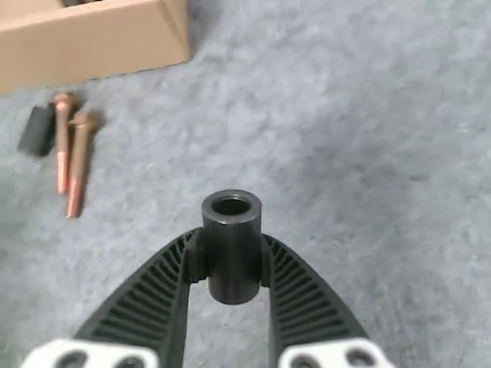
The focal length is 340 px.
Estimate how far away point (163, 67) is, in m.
0.264
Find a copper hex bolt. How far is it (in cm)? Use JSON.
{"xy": [84, 122], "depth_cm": 24.5}
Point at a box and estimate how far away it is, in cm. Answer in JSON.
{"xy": [54, 45], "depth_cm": 22.3}
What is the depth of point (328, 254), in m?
0.226
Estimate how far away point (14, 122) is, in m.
0.267
